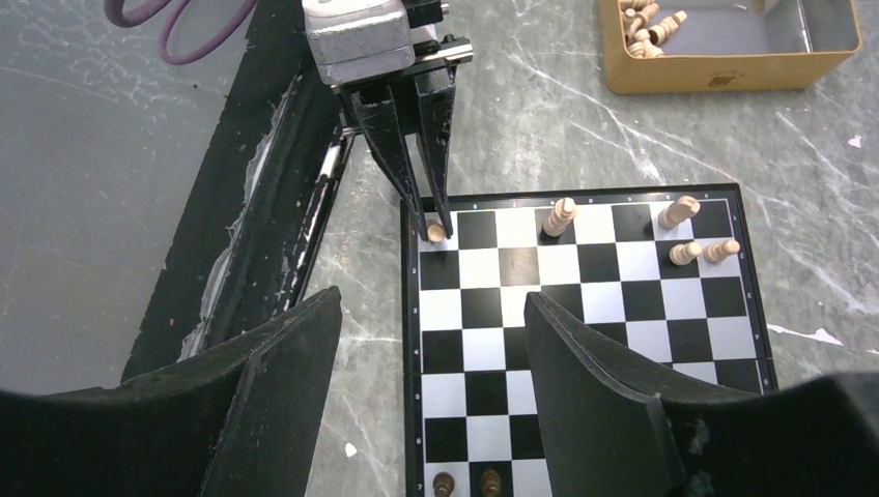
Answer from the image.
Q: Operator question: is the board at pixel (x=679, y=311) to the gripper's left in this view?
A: nope
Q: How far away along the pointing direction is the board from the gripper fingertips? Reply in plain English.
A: About 105 mm, forward only.
